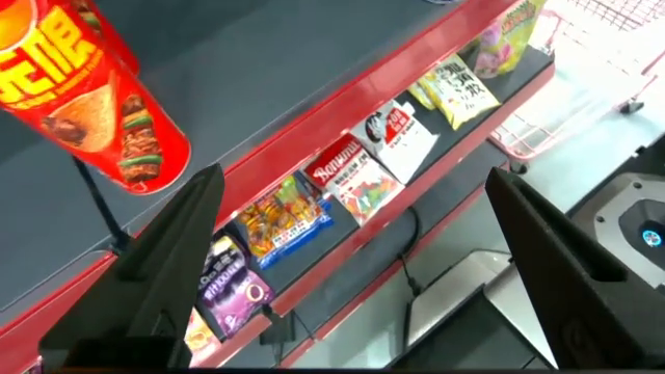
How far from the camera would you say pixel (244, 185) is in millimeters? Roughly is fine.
282 millimetres.
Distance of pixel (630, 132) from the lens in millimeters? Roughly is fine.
1287 millimetres.
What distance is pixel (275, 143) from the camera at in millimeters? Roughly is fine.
282 millimetres.
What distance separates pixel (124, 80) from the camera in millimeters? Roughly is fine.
201 millimetres.
